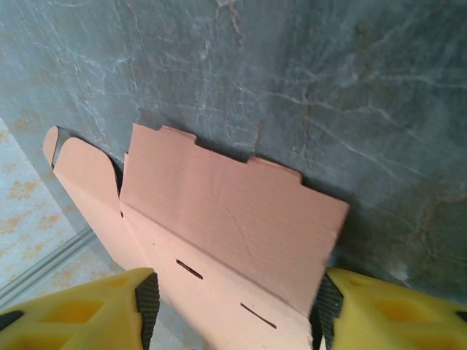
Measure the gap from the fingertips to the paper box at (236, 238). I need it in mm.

approximately 15 mm

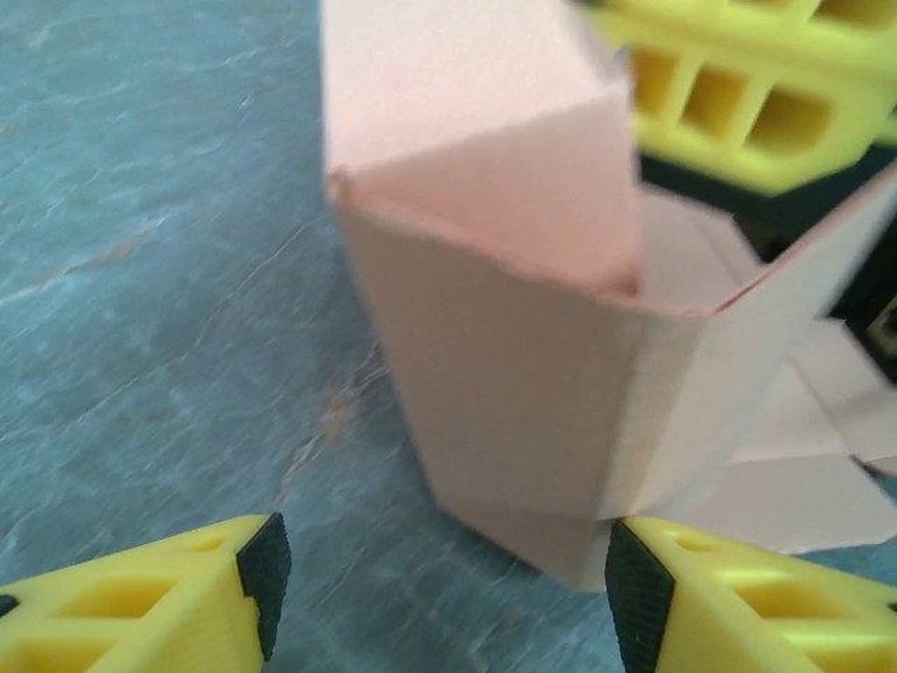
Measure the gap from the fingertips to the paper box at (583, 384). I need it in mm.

approximately 42 mm

